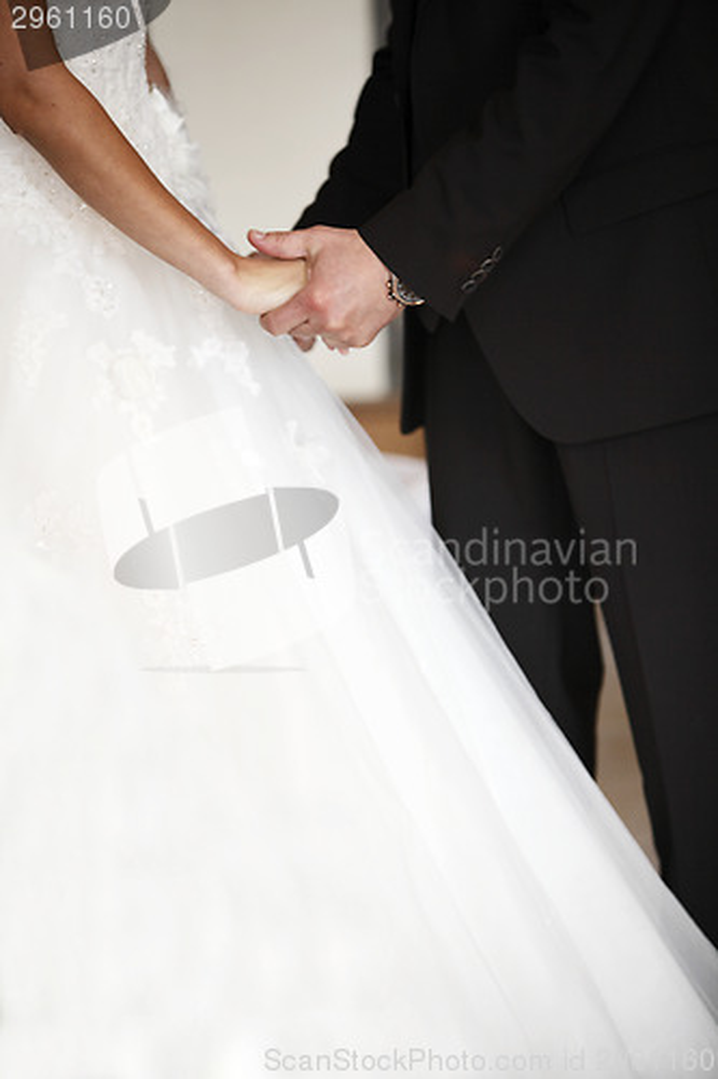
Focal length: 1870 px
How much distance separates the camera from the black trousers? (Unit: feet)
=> 6.3 feet
